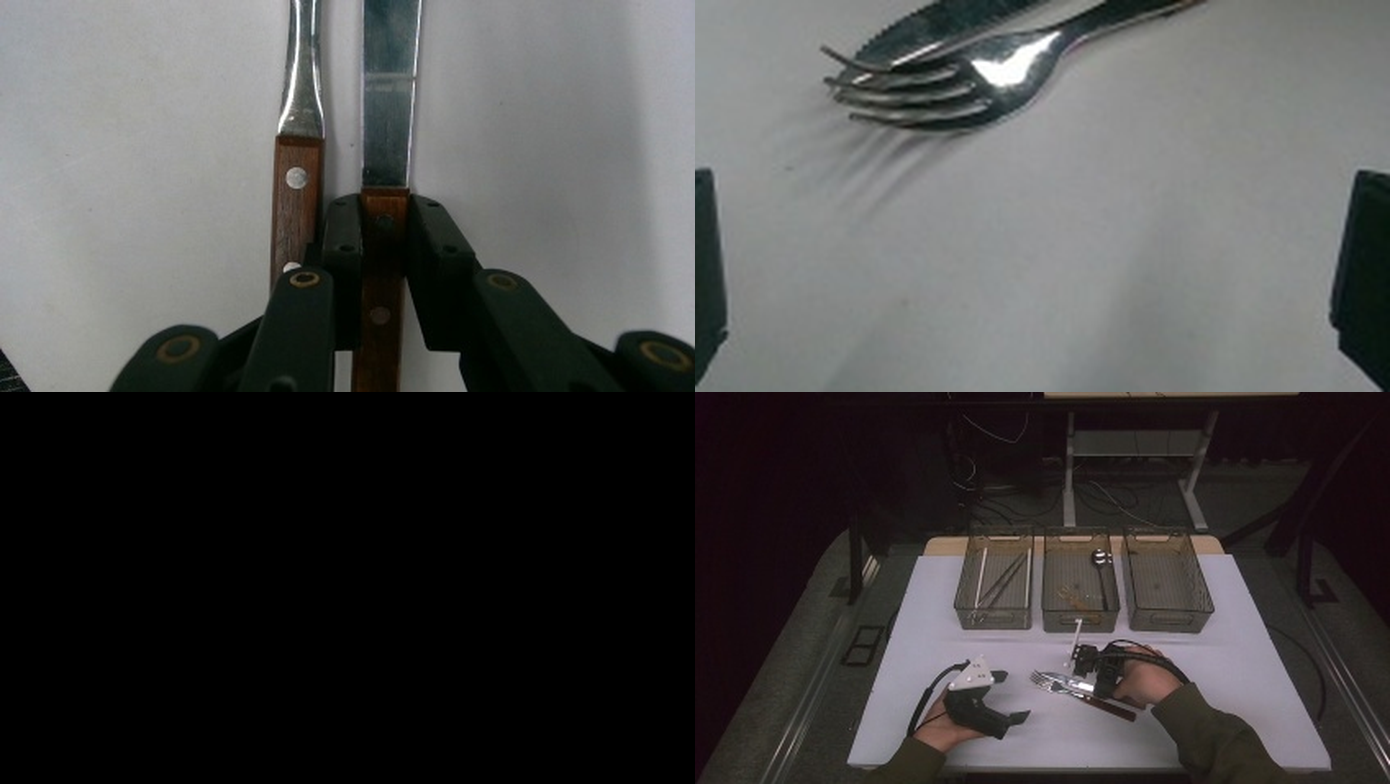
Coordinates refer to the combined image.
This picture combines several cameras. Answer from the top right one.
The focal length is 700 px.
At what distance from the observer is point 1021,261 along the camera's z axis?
14.9 centimetres

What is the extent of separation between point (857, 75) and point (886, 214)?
40 millimetres

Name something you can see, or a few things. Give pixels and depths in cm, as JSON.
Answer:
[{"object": "tines", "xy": [918, 85], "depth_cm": 16.8}]

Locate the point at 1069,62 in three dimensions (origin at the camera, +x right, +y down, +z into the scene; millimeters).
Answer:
(7, -36, 186)

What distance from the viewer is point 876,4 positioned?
18.3cm

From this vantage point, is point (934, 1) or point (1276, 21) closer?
point (934, 1)

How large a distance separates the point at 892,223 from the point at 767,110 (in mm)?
42

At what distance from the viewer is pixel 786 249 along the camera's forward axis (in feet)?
0.452

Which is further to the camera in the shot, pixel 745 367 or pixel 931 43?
pixel 931 43

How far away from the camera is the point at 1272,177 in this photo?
0.584ft

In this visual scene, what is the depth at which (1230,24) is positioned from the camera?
209mm

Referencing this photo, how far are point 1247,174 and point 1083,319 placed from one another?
2.38 inches

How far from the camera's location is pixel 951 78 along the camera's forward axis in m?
0.171

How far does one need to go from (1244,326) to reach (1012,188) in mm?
57

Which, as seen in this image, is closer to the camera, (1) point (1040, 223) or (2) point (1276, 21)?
(1) point (1040, 223)

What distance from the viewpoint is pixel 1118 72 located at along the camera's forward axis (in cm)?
18.8

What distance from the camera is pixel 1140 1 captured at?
19.9 cm

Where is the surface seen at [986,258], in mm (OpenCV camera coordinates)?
(-12, 13, 147)
